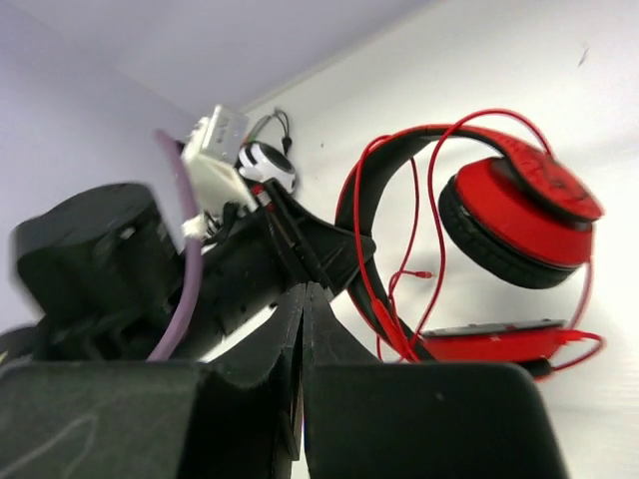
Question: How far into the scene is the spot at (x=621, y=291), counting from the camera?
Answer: 12.1 inches

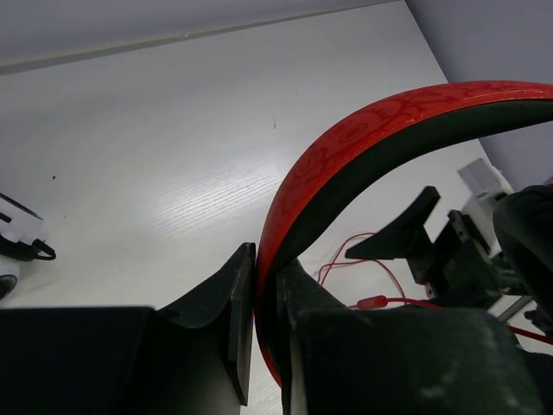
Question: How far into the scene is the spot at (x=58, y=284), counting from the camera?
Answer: 17.0 inches

